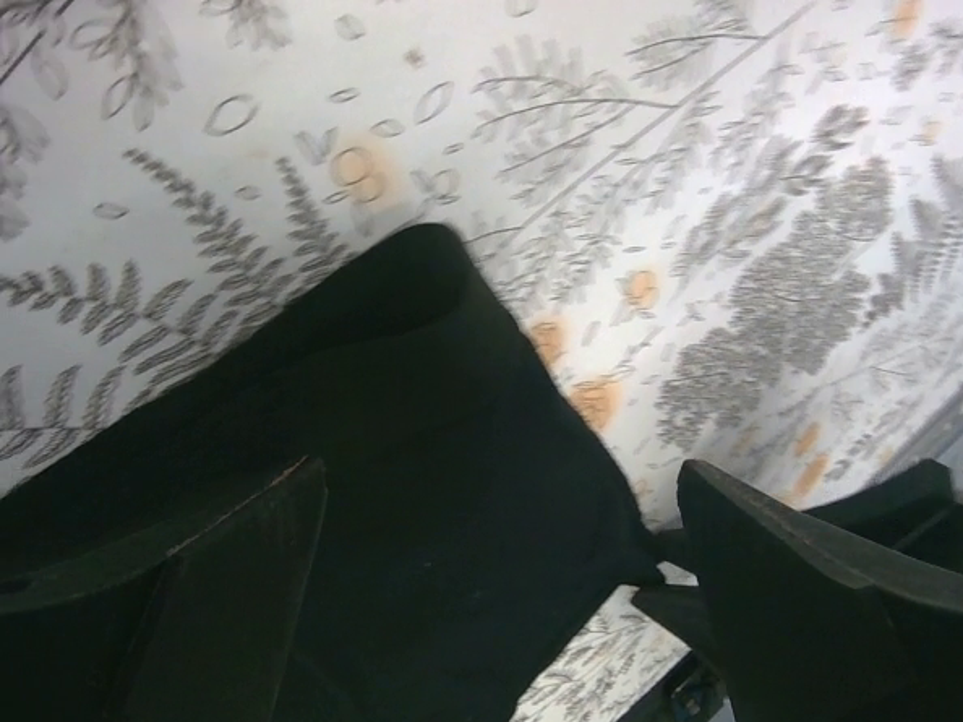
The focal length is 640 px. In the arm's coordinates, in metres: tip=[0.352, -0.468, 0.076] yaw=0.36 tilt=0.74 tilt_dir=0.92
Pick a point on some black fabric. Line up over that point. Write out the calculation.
Black fabric: at (483, 526)
Going straight down, the gripper lands at: (416, 405)
Offset right in the picture: about 0.025 m
Offset up in the picture: about -0.059 m
Picture right, in the arm's axes = (cos(yaw), sin(yaw)) = (cos(0.36), sin(0.36)) = (0.936, 0.352)
Picture up, in the arm's axes = (-sin(yaw), cos(yaw)) = (-0.352, 0.936)
Move = offset right * picture right + offset up * picture up = 0.025 * (0.936, 0.352) + (-0.059) * (-0.352, 0.936) = (0.044, -0.046) m
New position = tip + move = (0.352, -0.468) + (0.044, -0.046) = (0.396, -0.514) m
Distance to move = sqrt(0.044^2 + (-0.046)^2) = 0.064 m
Lined up already (within 0.02 m)? 0.064 >= 0.02, so no
